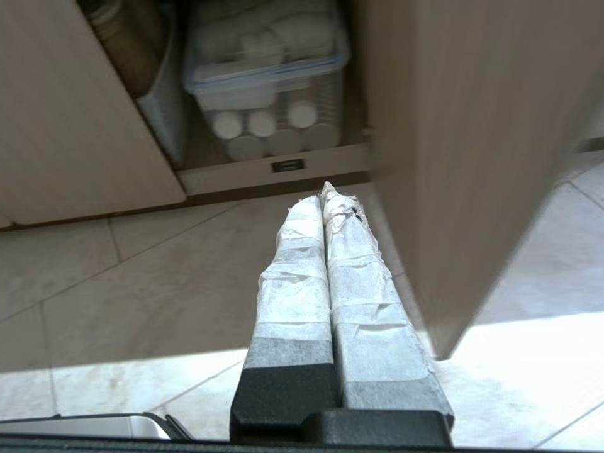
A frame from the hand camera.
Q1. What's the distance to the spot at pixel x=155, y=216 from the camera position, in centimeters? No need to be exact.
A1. 96 centimeters

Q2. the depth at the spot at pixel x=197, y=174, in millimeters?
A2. 877 millimeters

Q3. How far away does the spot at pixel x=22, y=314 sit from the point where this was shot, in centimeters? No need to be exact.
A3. 85 centimeters

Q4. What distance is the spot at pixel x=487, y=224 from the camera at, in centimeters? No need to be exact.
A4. 38 centimeters

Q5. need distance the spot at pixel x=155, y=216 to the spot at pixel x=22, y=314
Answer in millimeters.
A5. 355 millimeters

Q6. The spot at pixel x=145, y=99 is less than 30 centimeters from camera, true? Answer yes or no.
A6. no

